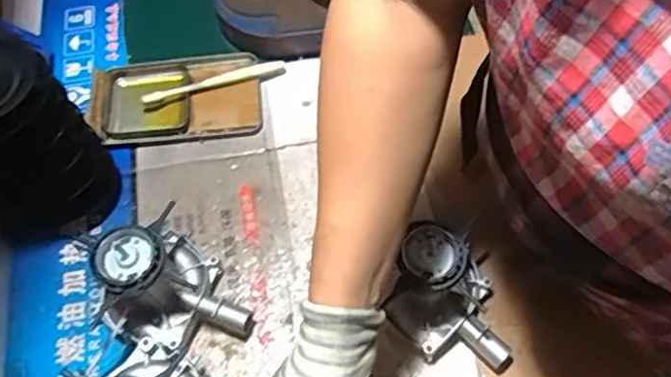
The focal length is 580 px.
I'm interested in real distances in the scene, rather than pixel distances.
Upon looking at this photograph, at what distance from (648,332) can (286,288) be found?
336mm

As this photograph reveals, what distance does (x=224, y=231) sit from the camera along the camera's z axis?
0.644 meters

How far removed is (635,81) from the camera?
8.25 inches

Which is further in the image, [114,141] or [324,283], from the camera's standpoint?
[114,141]

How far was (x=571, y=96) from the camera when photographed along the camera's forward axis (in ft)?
0.761

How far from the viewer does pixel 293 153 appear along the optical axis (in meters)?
0.683

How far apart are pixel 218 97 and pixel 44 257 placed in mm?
266

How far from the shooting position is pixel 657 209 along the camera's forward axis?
213 mm

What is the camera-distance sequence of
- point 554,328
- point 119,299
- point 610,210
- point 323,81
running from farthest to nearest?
point 554,328 → point 119,299 → point 323,81 → point 610,210

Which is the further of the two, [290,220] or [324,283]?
[290,220]

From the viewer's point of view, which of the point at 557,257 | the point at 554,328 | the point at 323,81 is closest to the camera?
the point at 323,81

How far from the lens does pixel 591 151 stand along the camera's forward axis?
0.232m

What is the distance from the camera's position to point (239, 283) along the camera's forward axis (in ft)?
2.006

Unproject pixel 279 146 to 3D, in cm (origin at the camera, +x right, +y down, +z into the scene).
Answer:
(-6.7, -5.0, 69.5)

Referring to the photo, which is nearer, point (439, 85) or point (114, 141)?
point (439, 85)

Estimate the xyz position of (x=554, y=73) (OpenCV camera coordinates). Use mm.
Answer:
(89, -46, 233)

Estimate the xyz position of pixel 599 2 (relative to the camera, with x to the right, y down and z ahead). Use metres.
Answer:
(0.095, -0.067, 0.206)

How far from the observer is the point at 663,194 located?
20.8 centimetres

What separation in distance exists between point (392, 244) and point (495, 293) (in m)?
0.247

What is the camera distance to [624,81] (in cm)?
21.3

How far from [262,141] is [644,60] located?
1.736 ft

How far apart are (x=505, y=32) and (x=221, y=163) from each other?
47.6 cm

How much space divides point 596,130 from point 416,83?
14.1 centimetres
